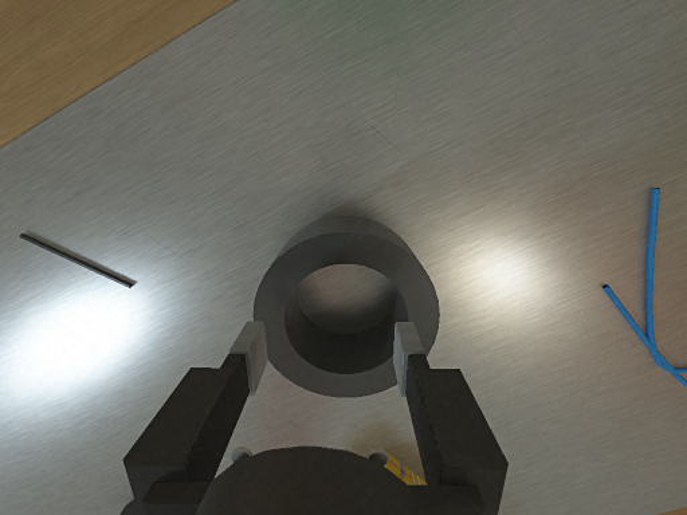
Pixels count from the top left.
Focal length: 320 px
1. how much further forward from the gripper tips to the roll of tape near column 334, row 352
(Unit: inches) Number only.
2.1
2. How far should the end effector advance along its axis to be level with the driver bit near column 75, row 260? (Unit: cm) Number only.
7.2
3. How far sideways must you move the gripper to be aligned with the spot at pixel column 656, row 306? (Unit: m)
0.245 to the right
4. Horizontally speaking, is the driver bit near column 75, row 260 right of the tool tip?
no
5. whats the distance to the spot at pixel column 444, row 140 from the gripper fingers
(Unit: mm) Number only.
147
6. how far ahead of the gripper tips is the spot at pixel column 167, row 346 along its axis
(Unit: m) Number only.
0.076
